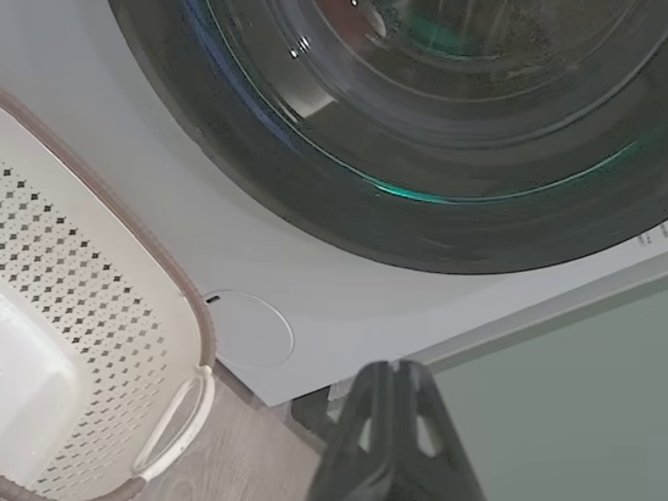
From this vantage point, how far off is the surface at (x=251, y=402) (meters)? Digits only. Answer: 0.743
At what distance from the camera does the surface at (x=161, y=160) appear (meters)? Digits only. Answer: 0.551
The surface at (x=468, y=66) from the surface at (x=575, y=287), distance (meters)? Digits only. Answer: 0.213
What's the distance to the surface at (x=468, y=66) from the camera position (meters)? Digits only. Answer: 0.455
